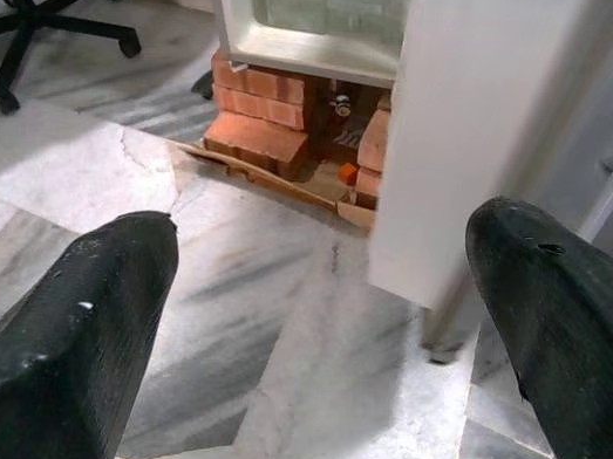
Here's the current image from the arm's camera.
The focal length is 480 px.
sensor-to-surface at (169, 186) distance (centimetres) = 100
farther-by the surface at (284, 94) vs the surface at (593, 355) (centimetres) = 87
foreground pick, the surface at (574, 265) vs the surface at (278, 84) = surface at (574, 265)
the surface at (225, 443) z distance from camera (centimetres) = 73
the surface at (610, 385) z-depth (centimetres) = 6
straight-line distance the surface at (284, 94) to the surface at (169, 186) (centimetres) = 31
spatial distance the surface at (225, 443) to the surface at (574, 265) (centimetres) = 75
